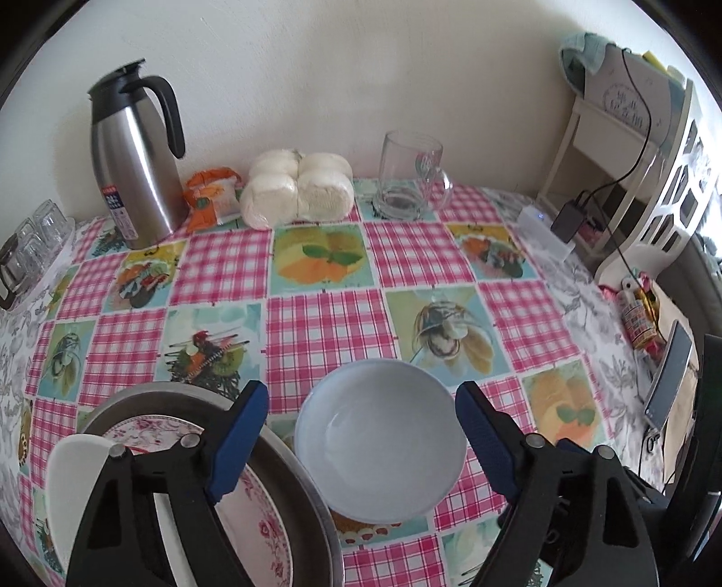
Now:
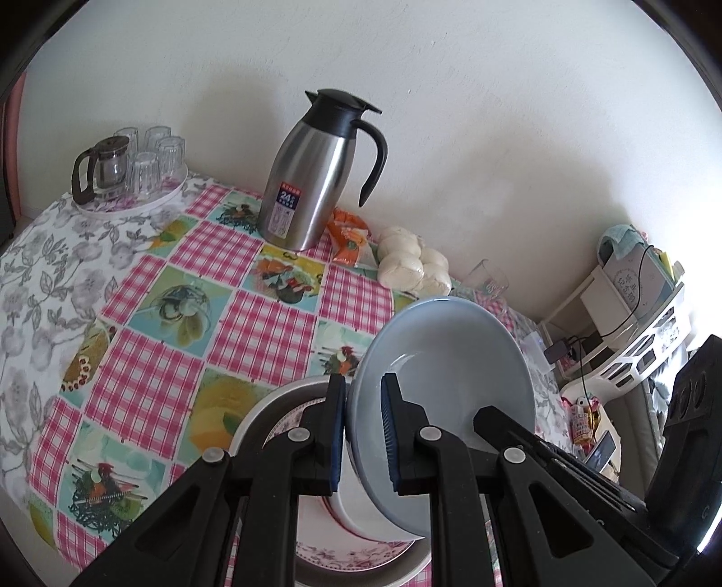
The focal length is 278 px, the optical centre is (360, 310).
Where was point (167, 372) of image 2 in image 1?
[59, 426]
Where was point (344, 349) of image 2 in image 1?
[196, 337]
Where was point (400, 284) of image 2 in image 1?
[276, 216]
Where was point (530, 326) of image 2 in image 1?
[522, 202]
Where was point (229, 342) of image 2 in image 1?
[93, 377]
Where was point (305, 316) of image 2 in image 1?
[156, 313]
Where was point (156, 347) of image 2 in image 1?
[52, 405]
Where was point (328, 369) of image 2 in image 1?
[175, 372]
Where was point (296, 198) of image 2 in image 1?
[116, 195]
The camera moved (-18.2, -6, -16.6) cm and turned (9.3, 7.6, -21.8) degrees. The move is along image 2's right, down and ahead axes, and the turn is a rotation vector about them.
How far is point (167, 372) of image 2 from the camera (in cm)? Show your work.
Match in image 1: (59, 426)
Lens distortion: too large to triangulate
Depth ≈ 25.3 cm
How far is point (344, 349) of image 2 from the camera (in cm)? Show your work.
Match in image 1: (196, 337)
Lens distortion: too large to triangulate
Depth ≈ 38.8 cm
